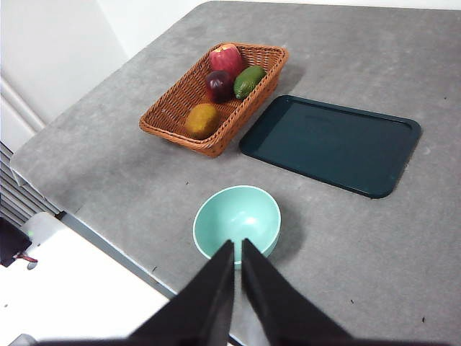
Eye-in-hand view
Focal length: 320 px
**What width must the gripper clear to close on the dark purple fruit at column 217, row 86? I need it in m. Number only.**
0.053

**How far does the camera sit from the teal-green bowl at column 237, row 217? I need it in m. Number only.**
0.484

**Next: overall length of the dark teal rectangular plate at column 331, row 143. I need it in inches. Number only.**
10.6

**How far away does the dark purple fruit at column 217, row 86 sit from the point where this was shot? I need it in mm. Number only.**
636

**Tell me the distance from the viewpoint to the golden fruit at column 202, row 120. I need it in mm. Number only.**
567

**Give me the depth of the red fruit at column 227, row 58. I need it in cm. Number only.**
66.0

